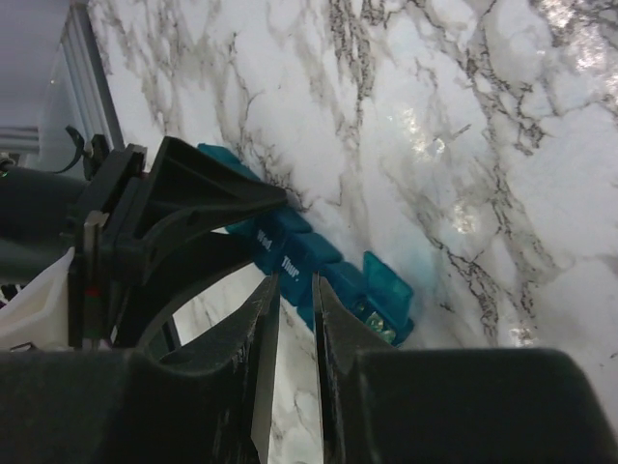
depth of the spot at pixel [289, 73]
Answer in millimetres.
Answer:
246
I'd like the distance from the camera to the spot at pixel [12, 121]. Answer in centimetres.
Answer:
65.0
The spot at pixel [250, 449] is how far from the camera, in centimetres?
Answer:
7.4
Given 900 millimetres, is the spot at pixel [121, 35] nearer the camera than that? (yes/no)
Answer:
Yes
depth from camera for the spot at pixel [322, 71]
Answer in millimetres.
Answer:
227
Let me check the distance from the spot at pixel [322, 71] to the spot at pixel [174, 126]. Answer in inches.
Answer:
7.2
